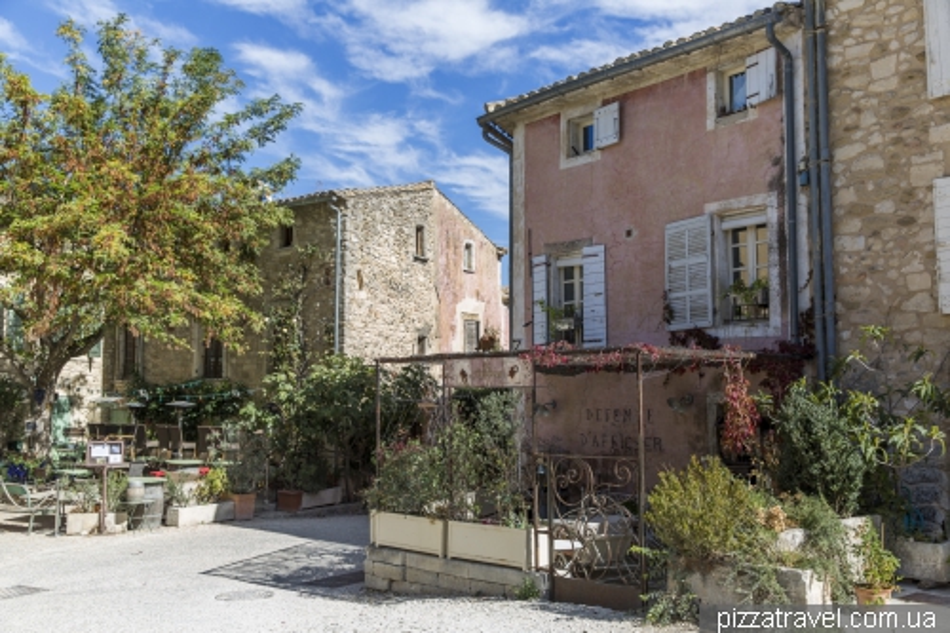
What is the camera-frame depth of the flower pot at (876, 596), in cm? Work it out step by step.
Edge pixels: (855, 595), (891, 596)
Real span across the view ≈ 27.9 cm
Span in pixels = √((891 − 855)² + (596 − 595)²) = 36 px
Focal length ≈ 880 px
Distance from the camera = focal length × real span ÷ span in pixels = 880 × 27.9 ÷ 36 = 682.0 cm
